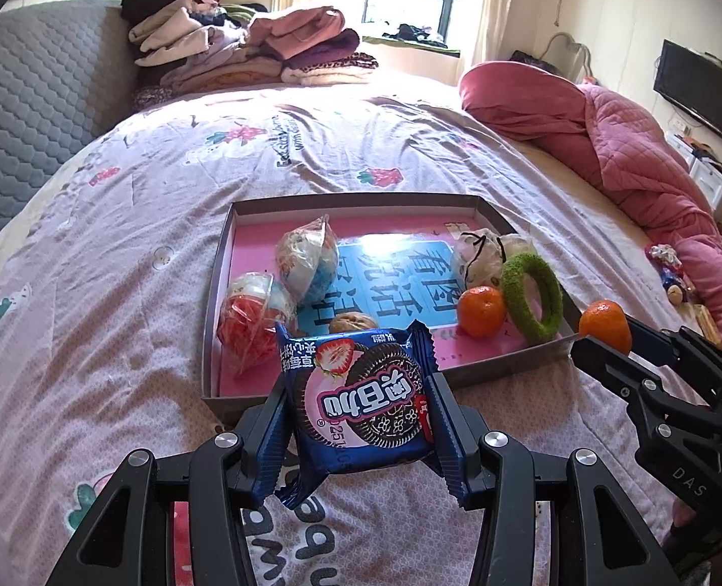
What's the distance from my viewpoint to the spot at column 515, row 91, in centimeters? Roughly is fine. Looks like 66 centimeters.
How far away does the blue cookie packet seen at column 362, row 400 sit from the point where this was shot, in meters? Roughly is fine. Approximately 0.10 meters.
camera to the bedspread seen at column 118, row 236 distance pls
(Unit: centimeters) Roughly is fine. It's 29 centimeters away.
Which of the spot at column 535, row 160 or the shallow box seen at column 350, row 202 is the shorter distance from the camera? That's the shallow box seen at column 350, row 202.
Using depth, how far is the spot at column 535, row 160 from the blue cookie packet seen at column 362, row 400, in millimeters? It comes to 762 millimeters.
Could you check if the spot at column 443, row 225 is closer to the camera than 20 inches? yes
